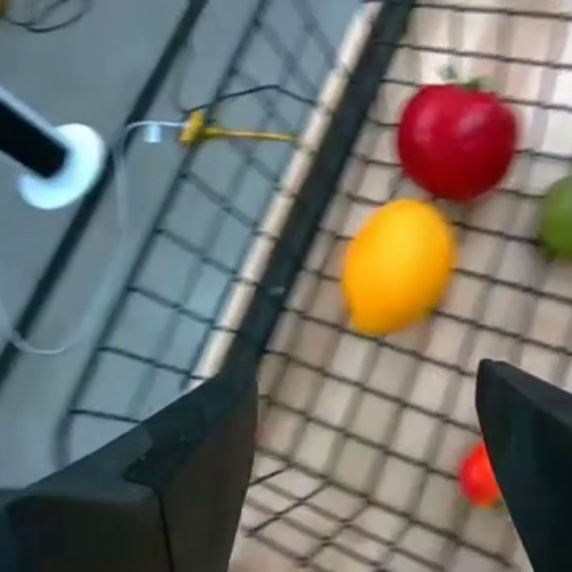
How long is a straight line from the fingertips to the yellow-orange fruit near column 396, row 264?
roughly 15.9 cm

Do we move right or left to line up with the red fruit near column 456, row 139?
I'm going with right.

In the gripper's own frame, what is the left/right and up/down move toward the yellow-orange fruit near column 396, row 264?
Move 2.7 cm right and 2.2 cm down.

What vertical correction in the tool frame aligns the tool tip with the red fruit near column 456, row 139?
The red fruit near column 456, row 139 is 3.9 cm up.

